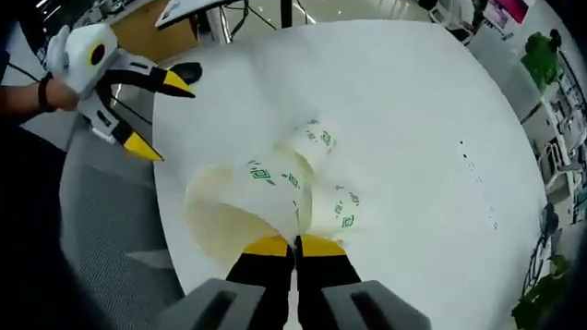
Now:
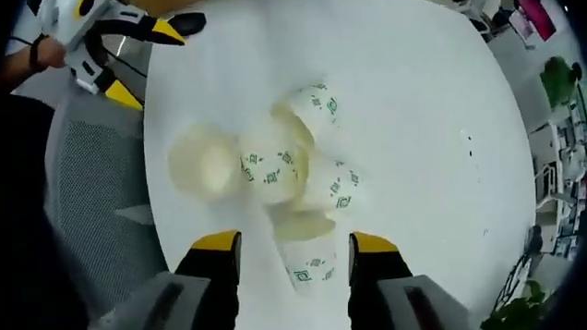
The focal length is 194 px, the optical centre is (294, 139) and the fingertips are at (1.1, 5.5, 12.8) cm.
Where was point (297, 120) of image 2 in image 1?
[297, 155]
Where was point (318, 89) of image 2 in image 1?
[311, 124]
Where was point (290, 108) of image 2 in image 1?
[289, 145]
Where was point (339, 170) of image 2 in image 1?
[339, 194]
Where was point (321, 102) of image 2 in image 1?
[316, 135]
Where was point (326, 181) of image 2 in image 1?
[329, 205]
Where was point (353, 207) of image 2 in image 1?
[357, 225]
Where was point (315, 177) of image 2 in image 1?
[318, 203]
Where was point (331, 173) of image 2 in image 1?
[333, 197]
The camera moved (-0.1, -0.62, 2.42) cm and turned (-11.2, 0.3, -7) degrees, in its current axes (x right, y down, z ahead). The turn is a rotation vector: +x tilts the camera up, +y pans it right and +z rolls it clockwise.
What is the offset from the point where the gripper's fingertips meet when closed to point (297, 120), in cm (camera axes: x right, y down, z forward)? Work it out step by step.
In image 1: (297, 155)
Lens distortion: small
With the camera's turn undone = (297, 155) rotated by (11.2, -0.3, 7) degrees = (296, 117)
Shift in y = 117 - 120 = -3 px, too small to triangulate
Depth ~ 20.9 cm
Right of the camera = (x - centre x) * depth / focal length = (297 - 294) * 20.9 / 194 = 0.3 cm
Down from the camera = (y - centre y) * depth / focal length = (120 - 139) * 20.9 / 194 = -2.0 cm
Offset = (right, down, depth) - fingertips = (0.3, -2.0, 20.9) - (1.1, 5.5, 12.8) = (-0.8, -7.5, 8.1) cm
Between the fingers? no
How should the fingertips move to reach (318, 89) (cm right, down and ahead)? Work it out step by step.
In image 1: (311, 124)
Lens distortion: small
With the camera's turn undone = (311, 124) rotated by (11.2, -0.3, 7) degrees = (315, 87)
Shift in x = 315 - 318 = -3 px, too small to triangulate
Depth ~ 22.3 cm
Right of the camera ~ 2.9 cm
Down from the camera ~ -5.9 cm
Offset = (right, down, depth) - fingertips = (2.9, -5.9, 22.3) - (1.1, 5.5, 12.8) = (1.8, -11.4, 9.5) cm
Between the fingers? no
